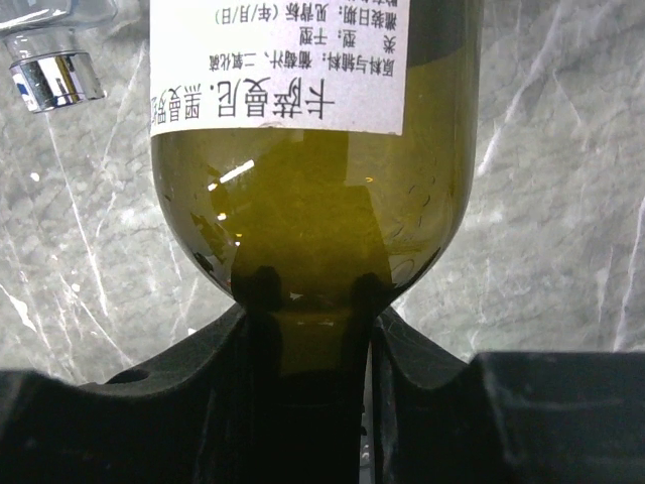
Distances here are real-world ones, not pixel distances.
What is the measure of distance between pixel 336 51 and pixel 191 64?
0.087 ft

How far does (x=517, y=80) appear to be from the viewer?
199 millimetres

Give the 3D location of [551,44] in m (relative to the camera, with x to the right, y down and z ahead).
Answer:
(0.101, -0.087, 0.188)

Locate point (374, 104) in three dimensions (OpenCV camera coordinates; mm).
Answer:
(9, -25, 79)

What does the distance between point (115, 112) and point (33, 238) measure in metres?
0.15

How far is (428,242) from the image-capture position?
0.300 feet

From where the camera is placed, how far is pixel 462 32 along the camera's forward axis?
90 millimetres

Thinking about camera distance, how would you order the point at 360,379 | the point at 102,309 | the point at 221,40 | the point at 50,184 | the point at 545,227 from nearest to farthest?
the point at 221,40, the point at 360,379, the point at 545,227, the point at 50,184, the point at 102,309

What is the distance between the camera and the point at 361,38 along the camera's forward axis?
77 mm

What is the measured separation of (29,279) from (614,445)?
435 millimetres

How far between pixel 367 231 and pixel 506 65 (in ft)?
0.52

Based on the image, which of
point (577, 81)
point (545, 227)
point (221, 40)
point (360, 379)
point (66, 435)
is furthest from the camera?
point (545, 227)

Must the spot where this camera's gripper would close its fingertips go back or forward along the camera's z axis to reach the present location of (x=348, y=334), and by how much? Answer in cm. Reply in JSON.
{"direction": "back", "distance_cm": 4.9}

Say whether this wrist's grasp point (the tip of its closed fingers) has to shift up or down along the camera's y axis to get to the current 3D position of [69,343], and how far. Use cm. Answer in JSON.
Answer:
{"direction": "down", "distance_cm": 7.4}

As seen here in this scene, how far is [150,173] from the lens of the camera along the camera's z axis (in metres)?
0.28

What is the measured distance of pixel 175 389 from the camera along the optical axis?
0.06 m

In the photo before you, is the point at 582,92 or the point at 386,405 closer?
the point at 386,405

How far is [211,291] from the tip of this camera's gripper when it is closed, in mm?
188

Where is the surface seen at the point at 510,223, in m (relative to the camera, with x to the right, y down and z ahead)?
(0.101, -0.010, 0.231)

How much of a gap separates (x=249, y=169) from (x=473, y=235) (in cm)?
18.7

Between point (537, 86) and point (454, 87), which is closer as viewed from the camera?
point (454, 87)

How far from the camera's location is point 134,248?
0.32 m

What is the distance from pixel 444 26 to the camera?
8.5 cm

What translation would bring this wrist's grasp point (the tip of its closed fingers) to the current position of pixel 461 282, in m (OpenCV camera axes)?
(0.083, 0.006, 0.106)

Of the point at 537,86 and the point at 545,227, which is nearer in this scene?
the point at 537,86

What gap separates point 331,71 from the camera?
7.7 centimetres

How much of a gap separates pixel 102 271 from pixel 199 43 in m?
0.31
